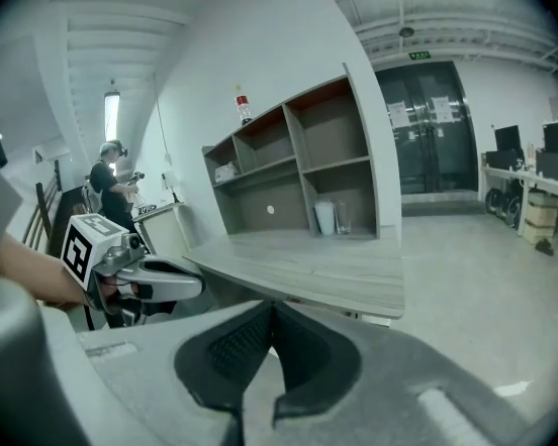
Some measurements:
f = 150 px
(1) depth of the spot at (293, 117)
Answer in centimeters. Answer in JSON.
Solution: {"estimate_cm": 54.2}
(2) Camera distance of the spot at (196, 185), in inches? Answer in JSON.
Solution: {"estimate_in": 48.9}
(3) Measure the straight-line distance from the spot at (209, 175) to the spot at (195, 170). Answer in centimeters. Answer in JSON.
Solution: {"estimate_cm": 42.8}
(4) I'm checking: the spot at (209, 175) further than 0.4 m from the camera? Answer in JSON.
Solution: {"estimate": true}
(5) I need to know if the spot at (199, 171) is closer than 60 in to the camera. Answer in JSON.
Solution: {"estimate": true}
